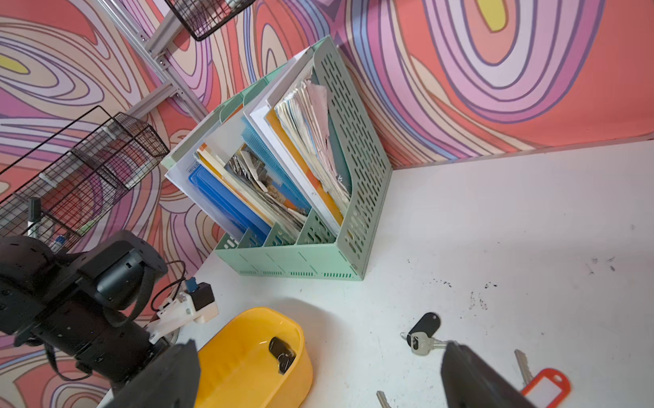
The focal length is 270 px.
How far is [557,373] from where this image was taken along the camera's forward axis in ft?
0.818

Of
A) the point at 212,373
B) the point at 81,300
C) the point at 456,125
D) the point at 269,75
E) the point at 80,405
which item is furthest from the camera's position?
the point at 80,405

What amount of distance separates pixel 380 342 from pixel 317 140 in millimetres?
271

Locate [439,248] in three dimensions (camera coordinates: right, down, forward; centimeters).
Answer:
(16.8, 6.3, 40.3)

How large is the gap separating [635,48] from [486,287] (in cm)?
32.1

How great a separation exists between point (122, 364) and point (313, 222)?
1.026 feet

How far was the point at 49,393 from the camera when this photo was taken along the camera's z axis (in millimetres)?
550

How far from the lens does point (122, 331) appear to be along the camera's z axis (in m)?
0.315

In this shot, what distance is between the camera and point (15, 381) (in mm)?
514

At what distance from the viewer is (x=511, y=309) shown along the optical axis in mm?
302

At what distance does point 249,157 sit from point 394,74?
0.294 m

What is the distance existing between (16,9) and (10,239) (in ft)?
1.927

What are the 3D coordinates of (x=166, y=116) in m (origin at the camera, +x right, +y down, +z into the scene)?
(-0.469, -0.239, 0.784)

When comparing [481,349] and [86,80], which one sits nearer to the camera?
[481,349]

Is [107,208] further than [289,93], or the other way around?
[107,208]

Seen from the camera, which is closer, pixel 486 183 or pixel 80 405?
pixel 486 183

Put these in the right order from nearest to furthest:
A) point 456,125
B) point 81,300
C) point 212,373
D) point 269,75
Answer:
point 81,300
point 212,373
point 456,125
point 269,75

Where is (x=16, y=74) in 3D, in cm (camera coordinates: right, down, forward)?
(-63.8, -24.8, 54.5)

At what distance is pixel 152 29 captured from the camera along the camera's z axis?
68.7cm

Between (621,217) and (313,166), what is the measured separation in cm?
37.2

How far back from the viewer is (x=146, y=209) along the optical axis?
726 mm

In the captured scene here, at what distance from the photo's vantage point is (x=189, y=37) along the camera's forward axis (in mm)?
677

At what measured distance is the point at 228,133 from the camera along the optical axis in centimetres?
46.4
